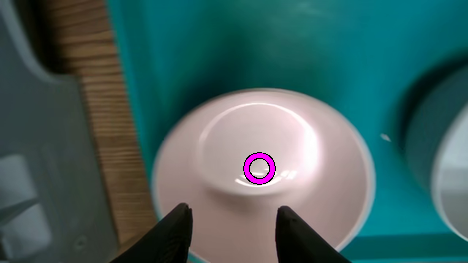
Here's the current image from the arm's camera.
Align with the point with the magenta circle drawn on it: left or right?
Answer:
right
